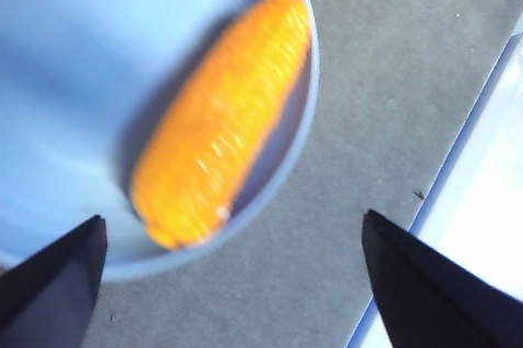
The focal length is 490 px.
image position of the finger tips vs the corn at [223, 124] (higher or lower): Lower.
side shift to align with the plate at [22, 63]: Left: 4.1 inches.
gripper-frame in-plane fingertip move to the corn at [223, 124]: Left: 0.3 inches; down: 0.9 inches.
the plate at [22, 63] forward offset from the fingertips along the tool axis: 5.1 inches.
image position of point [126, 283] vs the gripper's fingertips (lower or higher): Lower.
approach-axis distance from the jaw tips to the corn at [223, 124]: 4.7 inches.
